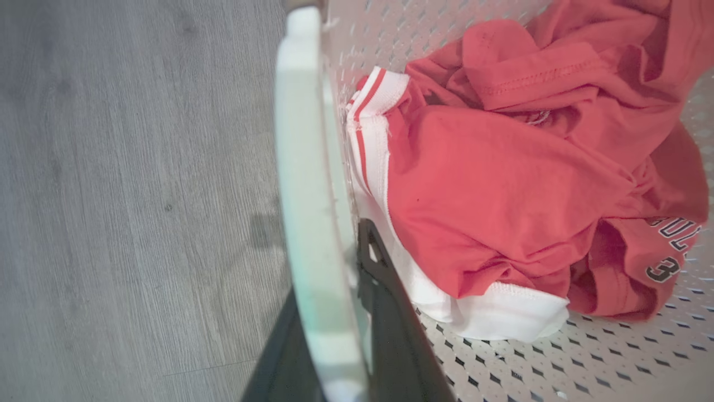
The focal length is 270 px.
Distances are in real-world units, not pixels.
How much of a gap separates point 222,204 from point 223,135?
9.5 cm

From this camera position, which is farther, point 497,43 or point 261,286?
point 261,286

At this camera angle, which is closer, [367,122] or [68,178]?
[367,122]

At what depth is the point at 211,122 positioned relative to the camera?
0.376 meters

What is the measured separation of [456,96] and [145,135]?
411mm

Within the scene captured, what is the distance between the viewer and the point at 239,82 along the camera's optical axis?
37.9cm

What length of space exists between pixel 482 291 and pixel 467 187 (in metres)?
0.063

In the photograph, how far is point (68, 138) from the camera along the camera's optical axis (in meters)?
0.369

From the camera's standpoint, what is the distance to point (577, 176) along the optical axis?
14.7 cm

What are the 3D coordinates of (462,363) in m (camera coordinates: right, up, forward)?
(0.063, -0.100, 0.158)

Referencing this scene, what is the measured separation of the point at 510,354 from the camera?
0.524 feet

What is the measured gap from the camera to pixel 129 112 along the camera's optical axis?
1.220 feet

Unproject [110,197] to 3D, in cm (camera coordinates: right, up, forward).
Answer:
(-34.2, -0.6, 36.9)

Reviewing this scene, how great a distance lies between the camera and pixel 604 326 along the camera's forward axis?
0.165 metres

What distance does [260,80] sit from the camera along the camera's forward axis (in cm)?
38.1

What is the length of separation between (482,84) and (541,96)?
33mm

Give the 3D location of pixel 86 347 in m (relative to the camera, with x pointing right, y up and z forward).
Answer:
(-0.387, -0.222, 0.368)

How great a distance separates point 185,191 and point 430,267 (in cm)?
35.6

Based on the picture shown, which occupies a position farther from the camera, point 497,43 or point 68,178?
point 68,178

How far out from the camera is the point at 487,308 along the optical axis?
0.164 meters

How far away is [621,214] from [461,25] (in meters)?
0.156
